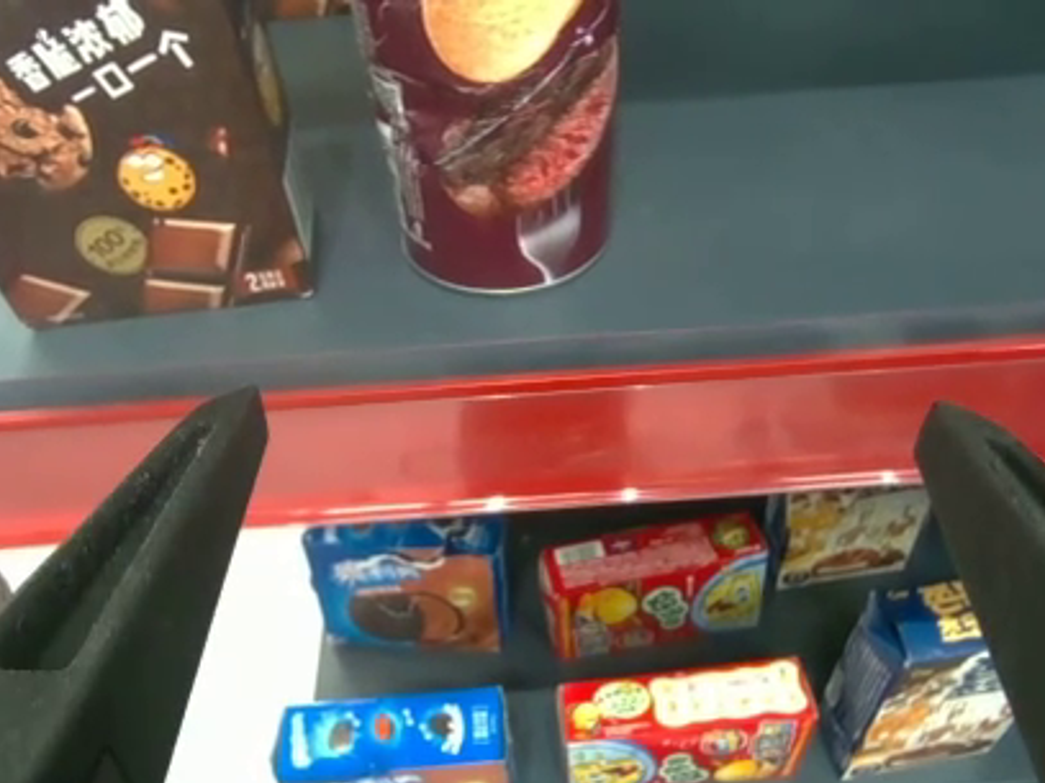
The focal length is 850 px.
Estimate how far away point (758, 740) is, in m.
0.52
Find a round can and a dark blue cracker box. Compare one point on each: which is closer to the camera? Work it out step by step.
Round can: at (491, 68), depth ≈ 20.2 cm
Dark blue cracker box: at (388, 761), depth ≈ 49.3 cm
Compare the depths: 20.2 < 49.3
Closer to the camera: round can
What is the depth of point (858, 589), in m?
0.66
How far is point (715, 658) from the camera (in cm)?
62.5
